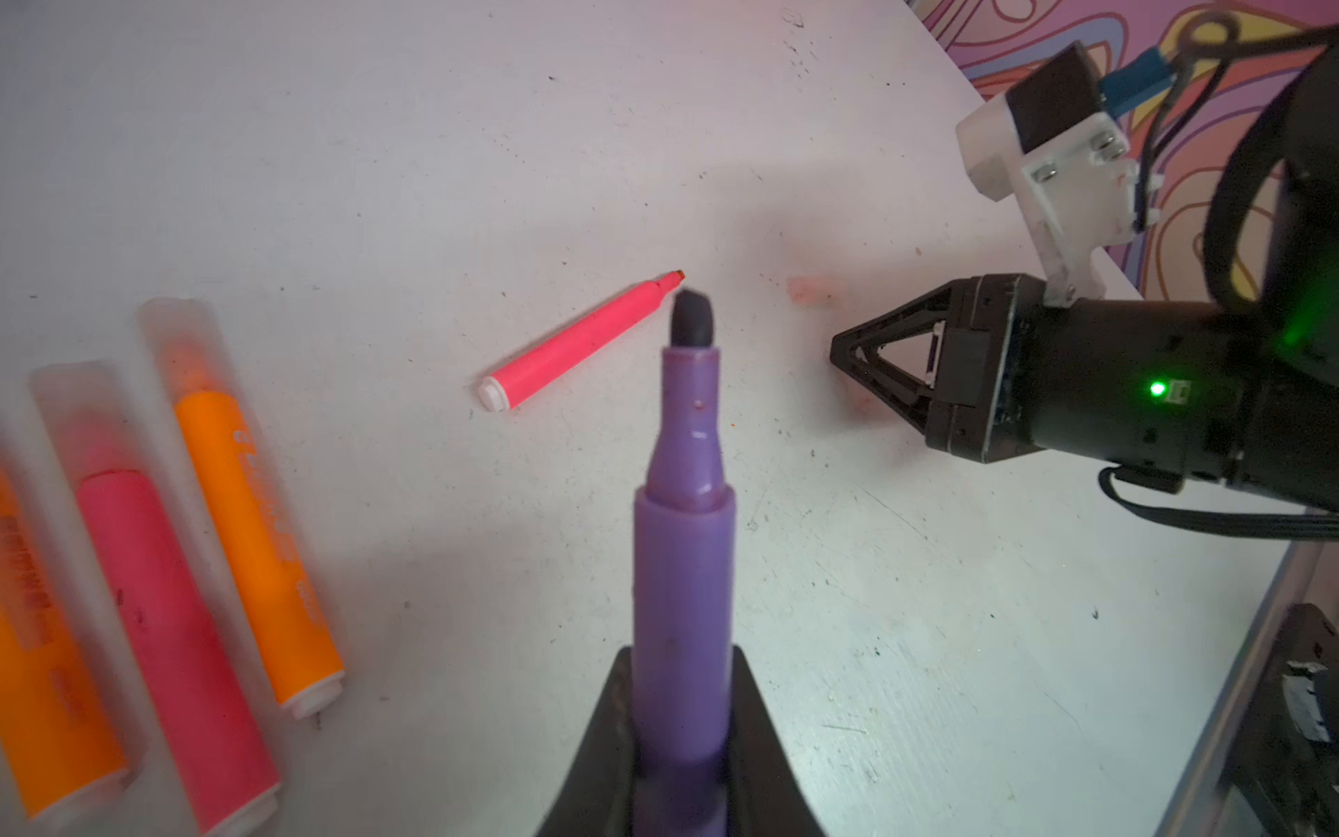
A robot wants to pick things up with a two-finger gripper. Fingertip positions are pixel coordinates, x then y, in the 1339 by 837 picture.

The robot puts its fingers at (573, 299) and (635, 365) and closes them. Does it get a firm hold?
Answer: Yes

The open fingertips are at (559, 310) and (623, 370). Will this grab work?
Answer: Yes

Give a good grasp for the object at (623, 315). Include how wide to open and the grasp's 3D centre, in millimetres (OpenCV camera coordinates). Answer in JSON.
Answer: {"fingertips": [[574, 307], [623, 364]], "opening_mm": 35, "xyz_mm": [-36, -33, 221]}

